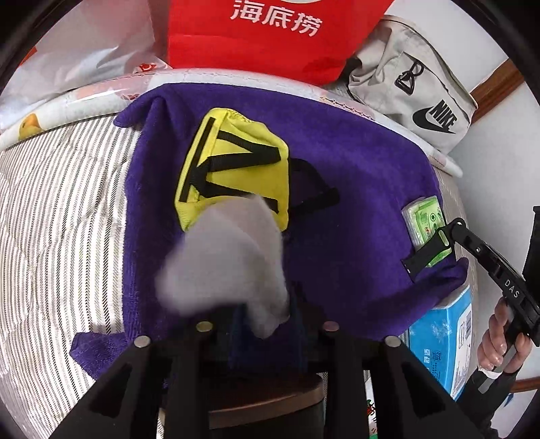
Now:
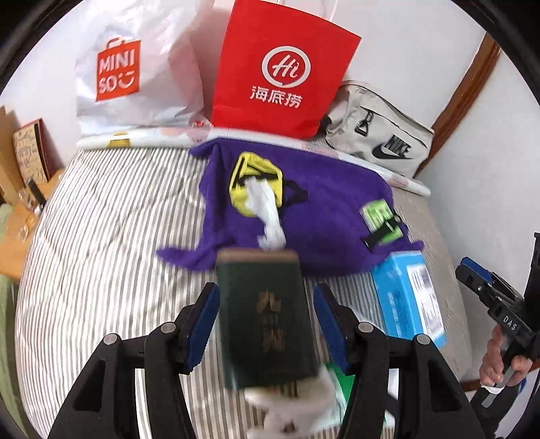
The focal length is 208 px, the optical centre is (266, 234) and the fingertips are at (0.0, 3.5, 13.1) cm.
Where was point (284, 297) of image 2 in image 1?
out of view
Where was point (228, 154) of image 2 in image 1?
[183, 114]
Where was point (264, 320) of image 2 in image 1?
out of view
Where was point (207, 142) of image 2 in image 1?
[143, 97]
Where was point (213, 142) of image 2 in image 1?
[152, 95]
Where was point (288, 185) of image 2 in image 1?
[298, 169]
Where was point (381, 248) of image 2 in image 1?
[424, 273]
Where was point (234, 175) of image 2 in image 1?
[189, 158]
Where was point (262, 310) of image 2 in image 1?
out of view
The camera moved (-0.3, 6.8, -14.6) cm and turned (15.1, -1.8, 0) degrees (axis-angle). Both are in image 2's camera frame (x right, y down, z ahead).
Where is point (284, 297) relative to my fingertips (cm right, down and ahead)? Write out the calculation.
Same point in image 1: out of view, so can't triangulate
Depth by eye ≈ 17.0 cm
Right of the camera ≈ 1.5 cm
Down from the camera ≈ 5.4 cm
Offset = (right, down, depth) - fingertips = (1.5, 5.4, 17.0) - (0.0, 3.5, 13.1) = (1.5, 1.9, 3.9) cm
Between the fingers? no
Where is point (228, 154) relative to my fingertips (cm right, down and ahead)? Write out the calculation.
Same point in image 1: (183, 114)
Lens distortion: too large to triangulate
Depth by eye ≈ 30.5 cm
Right of the camera ≈ -5.9 cm
Down from the camera ≈ -12.5 cm
Offset = (right, down, depth) - fingertips = (-5.9, -12.5, 30.5) - (0.0, 3.5, 13.1) = (-5.9, -16.0, 17.4) cm
Between the fingers? no
